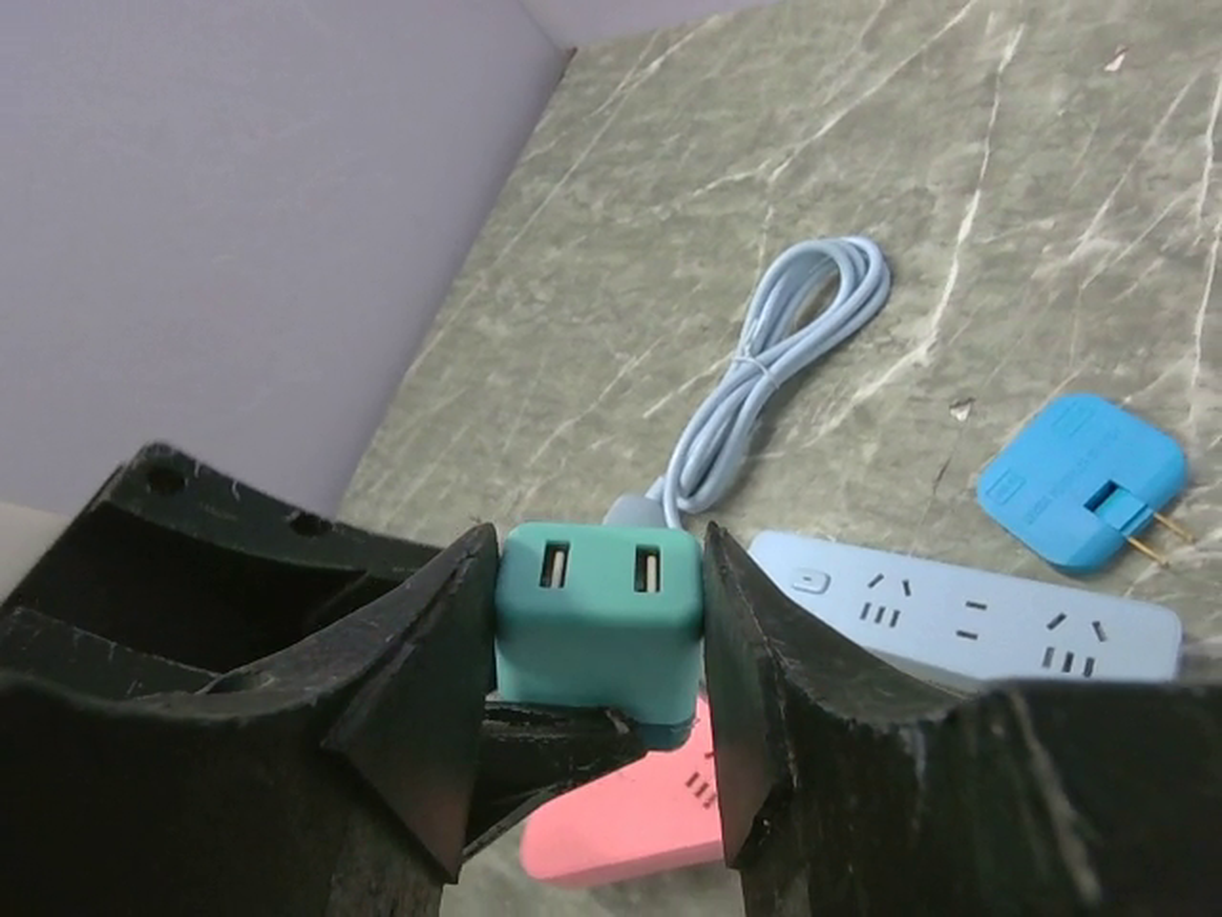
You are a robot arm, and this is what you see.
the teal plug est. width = 36 mm
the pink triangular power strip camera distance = 333 mm
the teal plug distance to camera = 134 mm
